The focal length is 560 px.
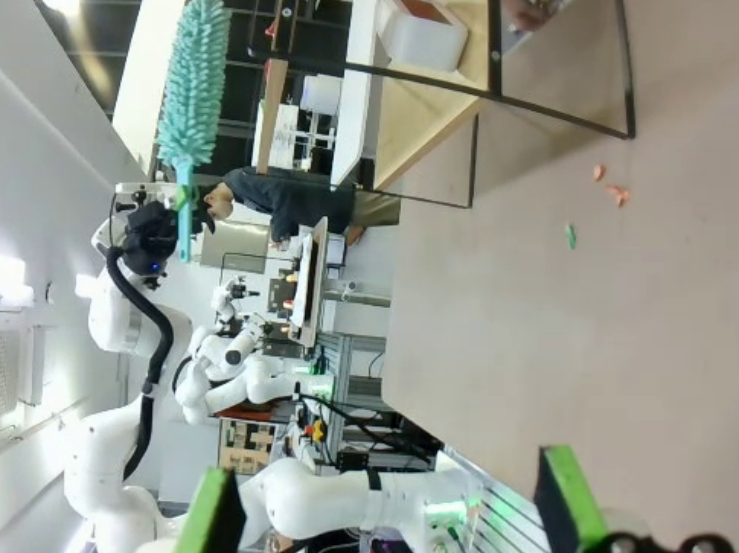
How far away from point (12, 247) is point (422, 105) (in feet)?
9.778

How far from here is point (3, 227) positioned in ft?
8.503

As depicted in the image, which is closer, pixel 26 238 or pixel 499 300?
pixel 499 300

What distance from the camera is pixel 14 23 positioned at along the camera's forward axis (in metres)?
2.329

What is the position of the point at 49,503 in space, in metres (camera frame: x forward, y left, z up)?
(3.303, 2.288, -1.626)

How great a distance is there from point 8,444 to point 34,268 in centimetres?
112.1

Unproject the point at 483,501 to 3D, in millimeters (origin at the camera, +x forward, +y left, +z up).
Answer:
(914, -209, -393)

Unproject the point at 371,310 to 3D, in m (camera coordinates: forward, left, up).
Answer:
(3.353, -0.011, -0.201)

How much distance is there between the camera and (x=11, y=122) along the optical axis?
253.0 cm

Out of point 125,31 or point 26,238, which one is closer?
point 26,238

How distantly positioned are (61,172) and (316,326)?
230.4 cm

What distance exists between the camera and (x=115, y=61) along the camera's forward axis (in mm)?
5293

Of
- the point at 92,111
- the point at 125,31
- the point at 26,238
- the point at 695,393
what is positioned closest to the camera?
the point at 695,393

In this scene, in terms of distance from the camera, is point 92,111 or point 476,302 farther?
point 92,111

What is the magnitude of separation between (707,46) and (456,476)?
868mm

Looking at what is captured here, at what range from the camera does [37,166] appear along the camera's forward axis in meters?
2.969

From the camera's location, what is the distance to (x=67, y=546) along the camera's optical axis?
11.745ft

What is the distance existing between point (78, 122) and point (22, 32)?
1207 millimetres

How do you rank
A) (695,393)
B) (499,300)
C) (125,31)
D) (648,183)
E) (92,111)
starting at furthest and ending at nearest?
(125,31)
(92,111)
(499,300)
(648,183)
(695,393)

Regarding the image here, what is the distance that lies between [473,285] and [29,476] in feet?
11.413

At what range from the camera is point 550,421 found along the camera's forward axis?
21.96 inches

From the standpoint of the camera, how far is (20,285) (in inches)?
112.18

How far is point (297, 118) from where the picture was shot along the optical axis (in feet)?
16.105
